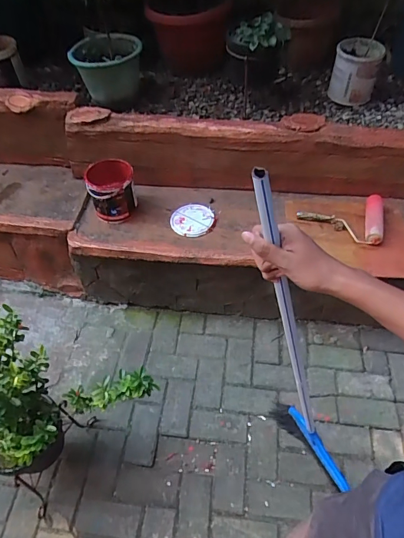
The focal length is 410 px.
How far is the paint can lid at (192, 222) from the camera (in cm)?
162.9
